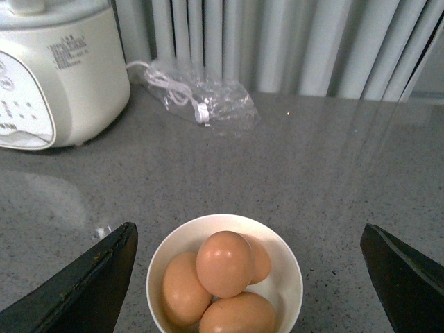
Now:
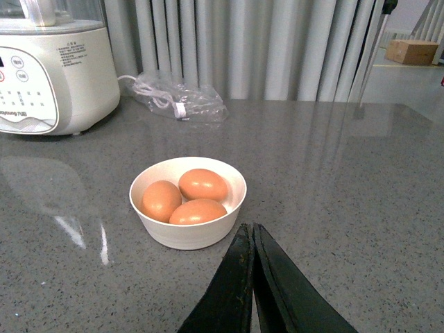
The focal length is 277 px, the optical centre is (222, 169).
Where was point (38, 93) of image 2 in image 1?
[28, 104]
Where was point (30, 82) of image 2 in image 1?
[16, 91]
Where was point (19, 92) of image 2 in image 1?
[4, 102]
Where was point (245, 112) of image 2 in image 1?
[278, 113]
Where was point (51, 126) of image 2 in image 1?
[47, 142]
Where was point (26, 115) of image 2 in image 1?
[15, 128]
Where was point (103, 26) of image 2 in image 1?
[109, 4]
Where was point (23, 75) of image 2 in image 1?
[8, 83]
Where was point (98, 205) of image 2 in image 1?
hidden
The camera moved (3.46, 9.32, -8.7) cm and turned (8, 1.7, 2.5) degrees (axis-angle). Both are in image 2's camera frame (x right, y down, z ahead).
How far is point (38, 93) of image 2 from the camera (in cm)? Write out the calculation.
In image 1: (28, 104)
Lens distortion: small
Without the rotation = (28, 104) rotated by (-8, -1.7, -2.5) degrees = (18, 151)
Shift in y = 151 - 93 = 58 px
Pixels from centre = 151 - 169 = -18 px
Depth = (focal length × move down - pixels from centre × move ahead) / shift = (277 × 9.32 - (-18) × (-8.7)) / 58 = (2581.64 - 156.6) / 58 = 2425.04 / 58 = 41.8 cm
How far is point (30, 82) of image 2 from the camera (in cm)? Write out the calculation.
In image 1: (16, 91)
Lens distortion: small
Without the rotation = (16, 91) rotated by (-8, -1.7, -2.5) degrees = (6, 139)
Shift in y = 139 - 82 = 57 px
Pixels from centre = 139 - 169 = -30 px
Depth = (focal length × move down - pixels from centre × move ahead) / shift = (277 × 9.32 - (-30) × (-8.7)) / 57 = (2581.64 - 261) / 57 = 2320.64 / 57 = 40.7 cm
